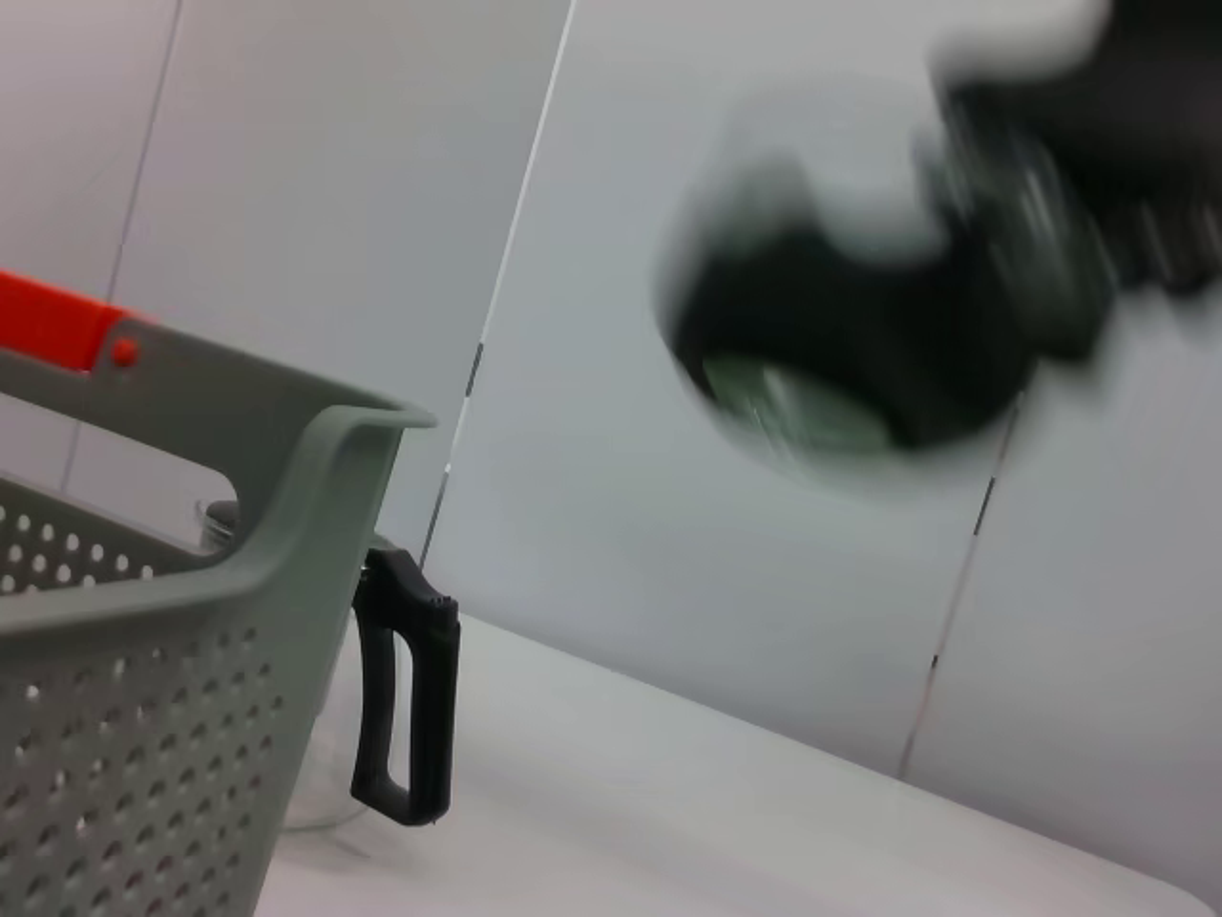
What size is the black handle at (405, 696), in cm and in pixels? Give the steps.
Real span ≈ 10.9 cm
Edge pixels: (404, 824), (407, 553)
Apparent span = √((407 - 404)² + (824 - 553)²) = 271 px
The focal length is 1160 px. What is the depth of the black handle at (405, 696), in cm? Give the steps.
Depth = focal length · real span / apparent span = 1160 · 10.9 / 271 = 46.7 cm
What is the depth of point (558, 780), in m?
0.616
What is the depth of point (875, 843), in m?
0.658
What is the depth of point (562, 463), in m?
0.879
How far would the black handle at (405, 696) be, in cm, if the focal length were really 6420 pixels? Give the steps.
Depth = focal length · real span / apparent span = 6420 · 10.9 / 271 = 258.2 cm
